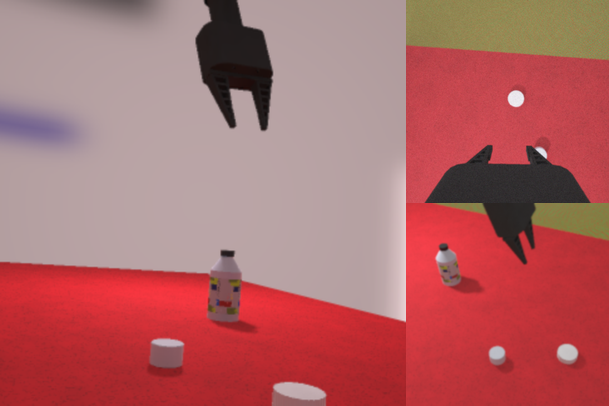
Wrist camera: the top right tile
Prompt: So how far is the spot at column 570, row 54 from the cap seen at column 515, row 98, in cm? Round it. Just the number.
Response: 117

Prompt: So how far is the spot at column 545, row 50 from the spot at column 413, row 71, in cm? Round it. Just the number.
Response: 120

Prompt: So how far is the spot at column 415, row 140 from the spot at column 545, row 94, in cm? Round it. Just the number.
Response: 47

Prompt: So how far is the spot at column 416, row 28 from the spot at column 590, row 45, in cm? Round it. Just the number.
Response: 185

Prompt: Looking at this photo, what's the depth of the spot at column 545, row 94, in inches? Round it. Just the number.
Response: 19

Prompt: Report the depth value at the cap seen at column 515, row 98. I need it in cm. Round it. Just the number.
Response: 47

